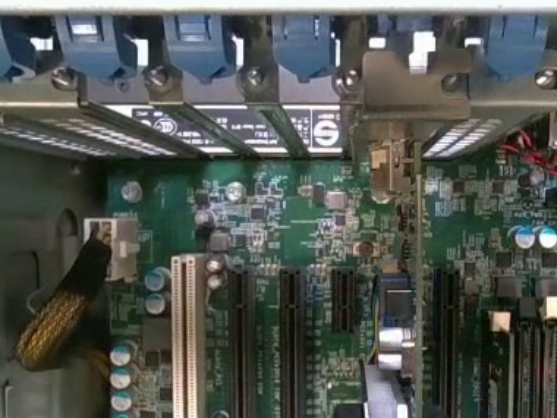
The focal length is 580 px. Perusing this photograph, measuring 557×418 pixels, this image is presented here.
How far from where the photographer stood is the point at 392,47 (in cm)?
12.0

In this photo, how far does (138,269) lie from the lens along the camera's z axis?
239mm

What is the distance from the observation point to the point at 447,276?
8.55 inches

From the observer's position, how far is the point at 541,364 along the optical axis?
0.217m

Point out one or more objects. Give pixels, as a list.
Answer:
- gpu (395, 327)

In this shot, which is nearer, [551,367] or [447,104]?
[447,104]

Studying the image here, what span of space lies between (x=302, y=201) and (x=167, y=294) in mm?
65

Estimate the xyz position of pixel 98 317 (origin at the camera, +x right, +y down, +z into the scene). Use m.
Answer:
(-0.071, 0.044, 0.238)

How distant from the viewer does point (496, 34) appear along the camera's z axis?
105 millimetres

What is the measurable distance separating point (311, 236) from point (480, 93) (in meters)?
0.122

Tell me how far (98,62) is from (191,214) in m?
0.123

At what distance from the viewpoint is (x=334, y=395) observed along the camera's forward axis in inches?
9.02

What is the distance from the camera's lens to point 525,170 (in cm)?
22.2

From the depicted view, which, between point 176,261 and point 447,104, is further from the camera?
point 176,261

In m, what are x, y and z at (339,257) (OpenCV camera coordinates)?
(0.025, 0.020, 0.230)

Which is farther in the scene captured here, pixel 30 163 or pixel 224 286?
pixel 224 286

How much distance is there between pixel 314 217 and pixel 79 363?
10.6 cm

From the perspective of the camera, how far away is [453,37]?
4.68 inches
